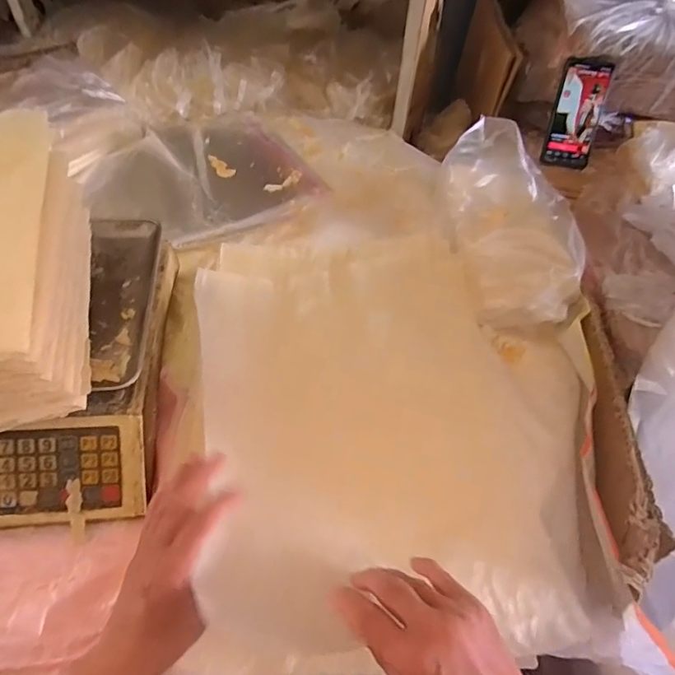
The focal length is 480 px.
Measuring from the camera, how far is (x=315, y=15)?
3.680 feet

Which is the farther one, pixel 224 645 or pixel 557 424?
pixel 557 424

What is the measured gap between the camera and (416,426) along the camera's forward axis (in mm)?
516

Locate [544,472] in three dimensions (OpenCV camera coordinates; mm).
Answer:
(213, 138, 493)

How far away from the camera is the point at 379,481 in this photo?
18.59 inches

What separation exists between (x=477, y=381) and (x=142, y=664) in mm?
416

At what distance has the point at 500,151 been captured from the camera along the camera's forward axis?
2.275ft

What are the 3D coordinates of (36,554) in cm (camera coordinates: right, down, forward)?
(-27.4, 19.8, 43.7)

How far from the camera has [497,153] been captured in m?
0.696

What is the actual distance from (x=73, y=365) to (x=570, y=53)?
2.822 feet

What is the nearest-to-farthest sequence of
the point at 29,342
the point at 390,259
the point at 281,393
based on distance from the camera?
the point at 29,342, the point at 281,393, the point at 390,259

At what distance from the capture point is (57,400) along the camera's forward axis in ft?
1.281

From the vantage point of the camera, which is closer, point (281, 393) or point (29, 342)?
point (29, 342)

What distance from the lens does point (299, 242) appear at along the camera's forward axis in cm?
70.4

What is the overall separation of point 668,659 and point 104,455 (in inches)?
20.30

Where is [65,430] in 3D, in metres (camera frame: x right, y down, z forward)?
(-0.251, 0.086, 0.442)

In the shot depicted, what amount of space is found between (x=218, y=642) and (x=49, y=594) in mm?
155

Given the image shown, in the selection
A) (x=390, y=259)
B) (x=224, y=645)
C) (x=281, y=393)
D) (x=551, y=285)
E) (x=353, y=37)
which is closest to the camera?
(x=224, y=645)

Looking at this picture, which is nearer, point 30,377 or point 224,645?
point 30,377

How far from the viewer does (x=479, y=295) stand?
2.034ft

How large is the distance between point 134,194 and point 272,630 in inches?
25.33

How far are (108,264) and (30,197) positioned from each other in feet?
0.435

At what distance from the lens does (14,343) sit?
345mm
